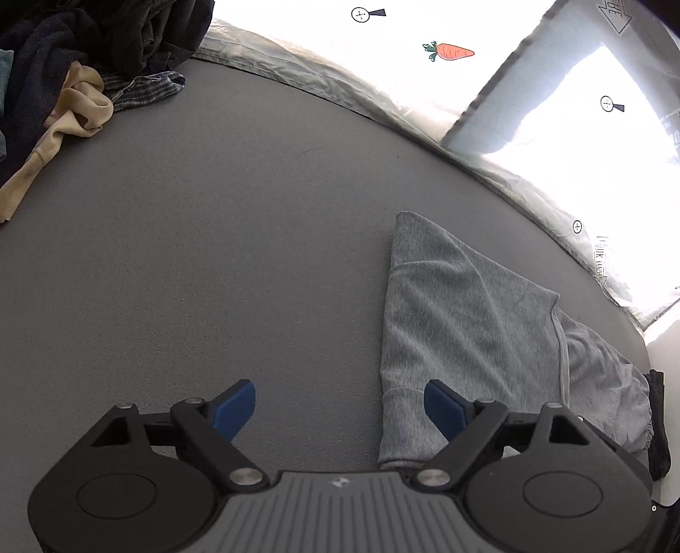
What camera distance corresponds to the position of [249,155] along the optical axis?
285 mm

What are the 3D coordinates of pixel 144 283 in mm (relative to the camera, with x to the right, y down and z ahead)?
(-135, -19, 188)

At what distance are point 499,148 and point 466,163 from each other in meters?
0.067

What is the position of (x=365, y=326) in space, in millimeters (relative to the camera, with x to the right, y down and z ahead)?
(19, 12, 246)

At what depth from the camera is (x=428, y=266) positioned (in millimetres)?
265

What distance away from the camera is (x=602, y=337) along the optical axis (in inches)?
18.46

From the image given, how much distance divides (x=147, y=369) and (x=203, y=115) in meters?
0.293

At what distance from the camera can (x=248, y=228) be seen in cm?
24.3

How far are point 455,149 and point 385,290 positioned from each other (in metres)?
0.343

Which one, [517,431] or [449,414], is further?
[449,414]

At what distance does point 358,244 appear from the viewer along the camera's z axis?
28.4cm

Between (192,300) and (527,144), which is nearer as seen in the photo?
(192,300)

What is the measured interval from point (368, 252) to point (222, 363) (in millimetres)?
164

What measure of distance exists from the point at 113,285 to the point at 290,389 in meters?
0.144

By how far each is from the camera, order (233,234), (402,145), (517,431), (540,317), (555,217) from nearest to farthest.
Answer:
(517,431) → (233,234) → (540,317) → (402,145) → (555,217)

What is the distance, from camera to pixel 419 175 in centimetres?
39.8

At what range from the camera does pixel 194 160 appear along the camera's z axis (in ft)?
0.834

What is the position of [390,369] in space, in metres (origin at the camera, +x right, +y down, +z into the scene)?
(0.037, 0.043, 0.230)

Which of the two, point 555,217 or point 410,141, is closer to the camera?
point 410,141

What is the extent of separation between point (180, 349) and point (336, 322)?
11.4cm

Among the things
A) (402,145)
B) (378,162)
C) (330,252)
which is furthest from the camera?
(402,145)

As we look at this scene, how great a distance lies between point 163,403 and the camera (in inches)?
6.37

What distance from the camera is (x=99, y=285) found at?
0.172m
